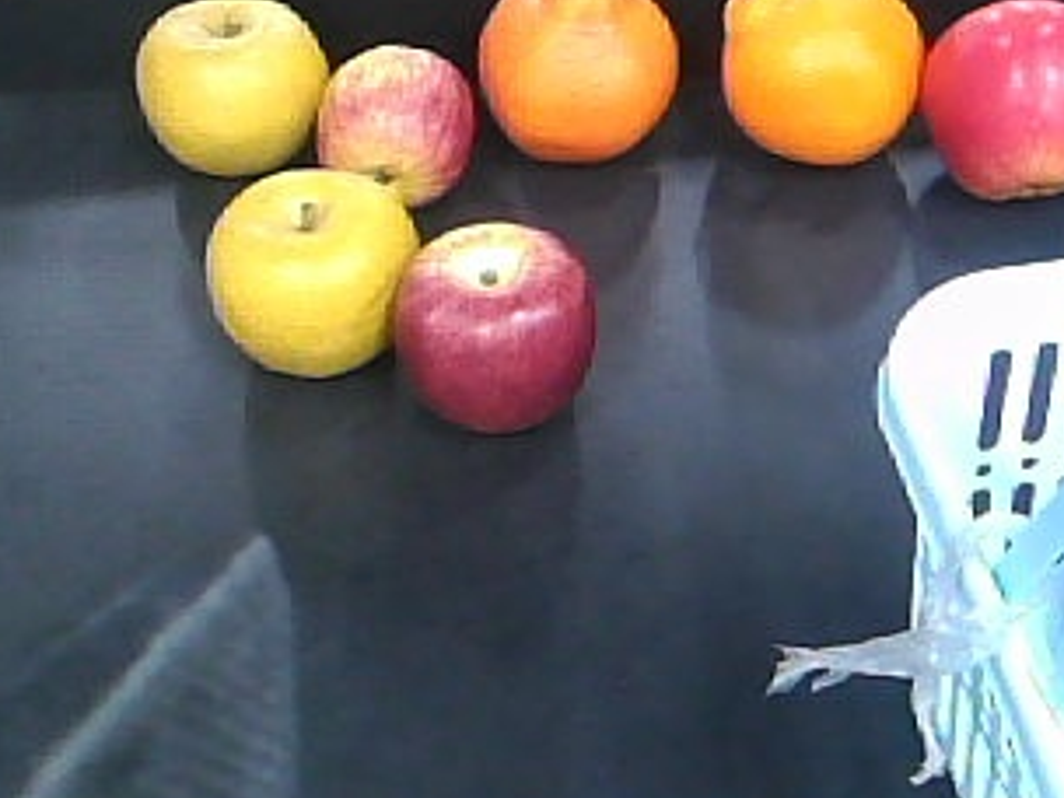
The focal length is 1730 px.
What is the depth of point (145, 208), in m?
0.769
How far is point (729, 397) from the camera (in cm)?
69.9
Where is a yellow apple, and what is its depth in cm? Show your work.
Location: (229, 64)
Edges: (138, 87), (323, 87)
Size in the image = 323 - 138 = 185 px
True size ≈ 7.7 cm
Distance = focal length * true size / size in the image = 1730 * 7.7 / 185 = 72.0 cm
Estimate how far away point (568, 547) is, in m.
0.636
